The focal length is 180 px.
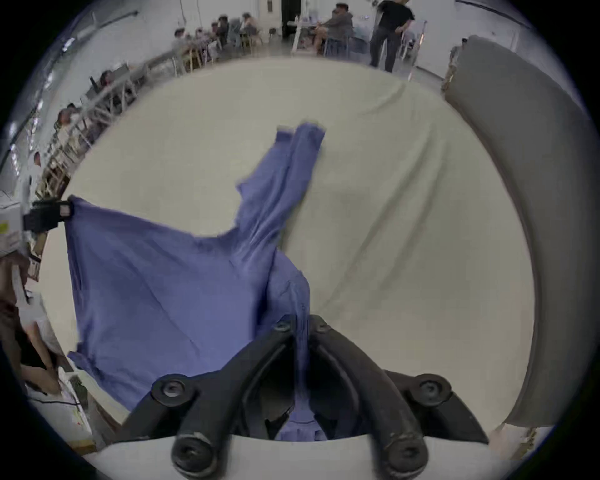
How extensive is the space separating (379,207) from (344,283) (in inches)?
4.90

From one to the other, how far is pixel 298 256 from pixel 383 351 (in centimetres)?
16.1

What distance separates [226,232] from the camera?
9.09 inches

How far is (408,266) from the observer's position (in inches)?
8.25

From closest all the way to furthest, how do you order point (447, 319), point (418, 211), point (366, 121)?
point (447, 319) → point (418, 211) → point (366, 121)

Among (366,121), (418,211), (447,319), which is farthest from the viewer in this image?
(366,121)

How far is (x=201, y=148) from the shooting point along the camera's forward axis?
304 mm

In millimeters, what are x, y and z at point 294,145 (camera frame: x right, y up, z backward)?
(-9, 155, -266)

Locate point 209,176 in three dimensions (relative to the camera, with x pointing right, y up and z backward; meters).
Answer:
(-0.157, 0.110, -0.271)

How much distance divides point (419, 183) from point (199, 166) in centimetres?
40.6

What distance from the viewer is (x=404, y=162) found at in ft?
0.923

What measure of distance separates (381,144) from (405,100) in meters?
0.368

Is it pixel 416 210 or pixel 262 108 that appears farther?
pixel 262 108

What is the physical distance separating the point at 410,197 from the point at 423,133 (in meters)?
0.263

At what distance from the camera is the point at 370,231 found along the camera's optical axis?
22.9 cm

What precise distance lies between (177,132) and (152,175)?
0.153 m

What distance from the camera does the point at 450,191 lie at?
0.261m

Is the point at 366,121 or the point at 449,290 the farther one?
the point at 366,121

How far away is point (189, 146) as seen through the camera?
31.0 centimetres

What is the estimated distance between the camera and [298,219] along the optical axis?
237 millimetres

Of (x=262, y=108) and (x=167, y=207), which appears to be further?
(x=262, y=108)

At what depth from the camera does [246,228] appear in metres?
0.229

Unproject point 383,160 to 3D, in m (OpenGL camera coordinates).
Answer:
(0.154, 0.145, -0.281)
